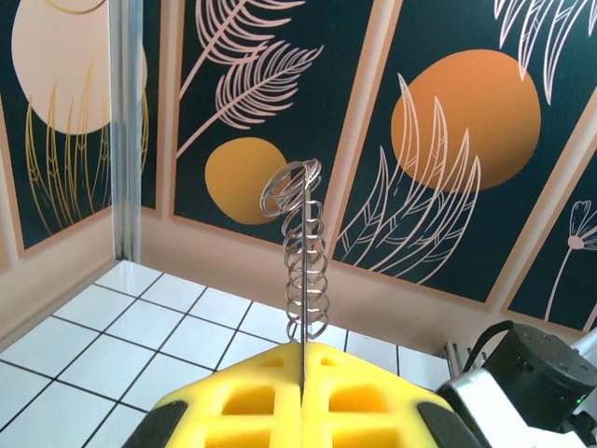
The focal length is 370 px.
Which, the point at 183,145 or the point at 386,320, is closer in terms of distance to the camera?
the point at 183,145

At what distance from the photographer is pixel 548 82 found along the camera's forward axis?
55.1cm

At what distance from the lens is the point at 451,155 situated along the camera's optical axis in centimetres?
62.2

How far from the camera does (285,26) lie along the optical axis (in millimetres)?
599

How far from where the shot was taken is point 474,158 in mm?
616

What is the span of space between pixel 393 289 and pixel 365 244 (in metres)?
0.114

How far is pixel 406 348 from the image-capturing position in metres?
0.722

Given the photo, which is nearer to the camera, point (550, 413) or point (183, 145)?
point (550, 413)

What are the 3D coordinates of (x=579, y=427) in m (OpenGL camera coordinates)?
(0.216, -0.153, -0.280)

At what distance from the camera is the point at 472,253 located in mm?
682

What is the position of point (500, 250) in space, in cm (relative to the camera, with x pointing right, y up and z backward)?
(37.2, -4.5, -66.9)

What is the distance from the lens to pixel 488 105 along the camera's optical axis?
581mm

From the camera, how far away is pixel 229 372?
7.5 cm

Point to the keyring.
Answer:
(302, 251)

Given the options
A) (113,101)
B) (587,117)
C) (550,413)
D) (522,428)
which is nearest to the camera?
(522,428)

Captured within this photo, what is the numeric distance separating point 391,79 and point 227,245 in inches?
17.97

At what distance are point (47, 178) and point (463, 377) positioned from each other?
64.8 centimetres

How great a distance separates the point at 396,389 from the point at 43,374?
2.026ft
